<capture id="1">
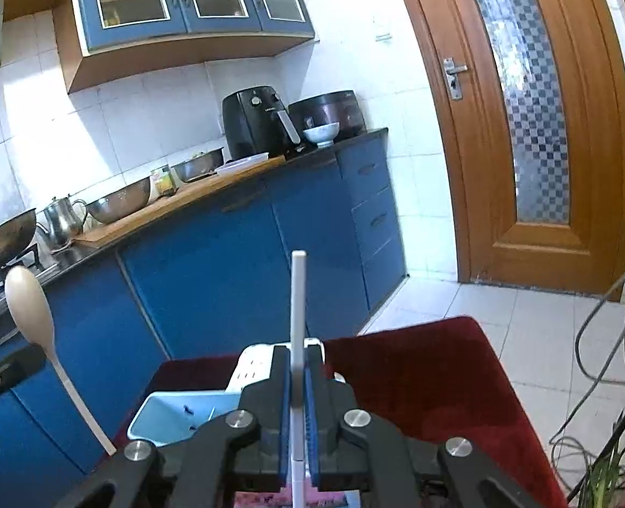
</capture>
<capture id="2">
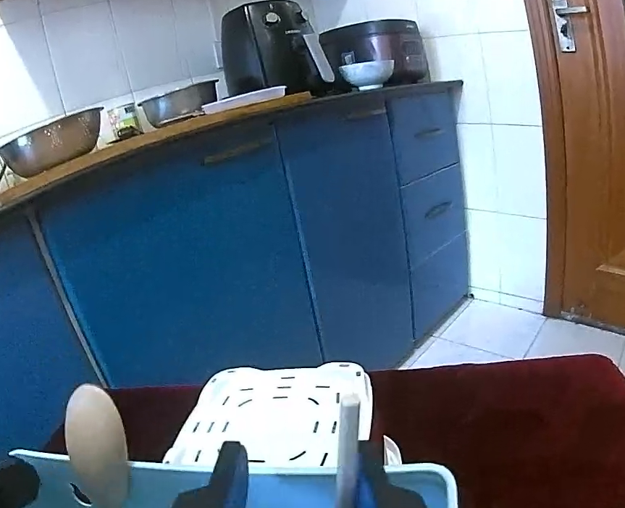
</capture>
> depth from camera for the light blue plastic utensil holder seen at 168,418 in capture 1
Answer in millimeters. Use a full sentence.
From where the picture was taken, the light blue plastic utensil holder seen at 168,418 in capture 1 is about 273mm away.
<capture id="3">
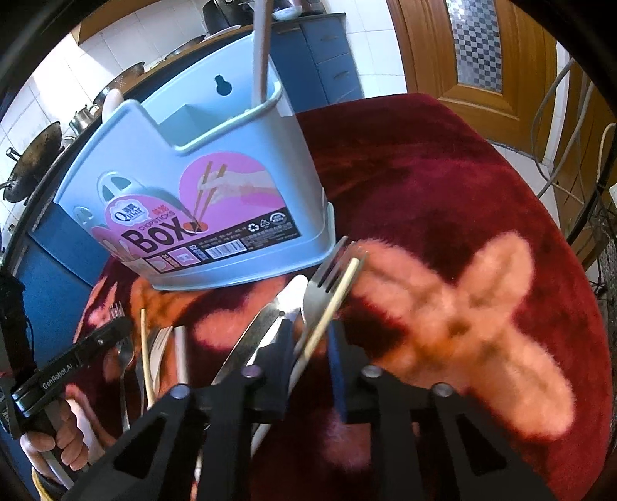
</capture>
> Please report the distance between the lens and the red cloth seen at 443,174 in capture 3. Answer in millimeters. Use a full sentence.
The red cloth seen at 443,174 in capture 3 is at a depth of 168mm.
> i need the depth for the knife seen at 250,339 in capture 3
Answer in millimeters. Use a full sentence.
From where the picture was taken, the knife seen at 250,339 in capture 3 is about 131mm away.
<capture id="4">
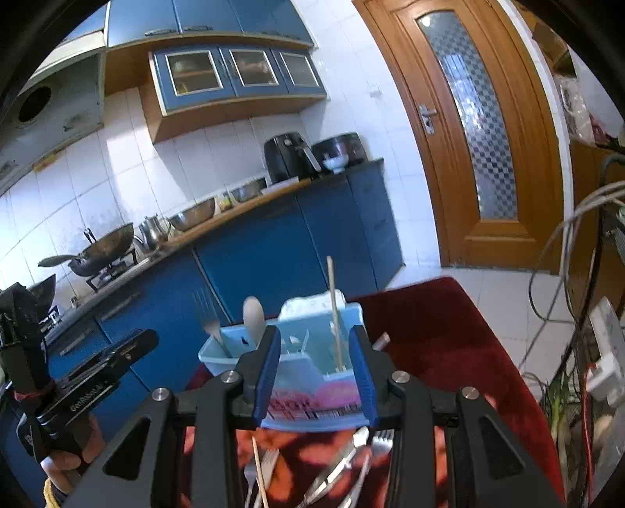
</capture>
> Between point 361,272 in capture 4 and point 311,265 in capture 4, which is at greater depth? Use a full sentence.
Between point 311,265 in capture 4 and point 361,272 in capture 4, the one that lies farther from the camera is point 361,272 in capture 4.
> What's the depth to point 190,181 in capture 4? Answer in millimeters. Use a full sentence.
Judging by eye, point 190,181 in capture 4 is 1098mm from the camera.
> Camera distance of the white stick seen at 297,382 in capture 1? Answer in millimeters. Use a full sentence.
Judging by eye, the white stick seen at 297,382 in capture 1 is 101mm from the camera.
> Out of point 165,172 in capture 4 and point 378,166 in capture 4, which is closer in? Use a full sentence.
Of point 165,172 in capture 4 and point 378,166 in capture 4, the camera is closer to point 165,172 in capture 4.
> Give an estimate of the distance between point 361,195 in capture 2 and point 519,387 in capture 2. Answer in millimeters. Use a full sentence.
Point 361,195 in capture 2 and point 519,387 in capture 2 sit about 763mm from each other.
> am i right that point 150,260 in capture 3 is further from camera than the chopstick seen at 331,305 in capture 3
yep
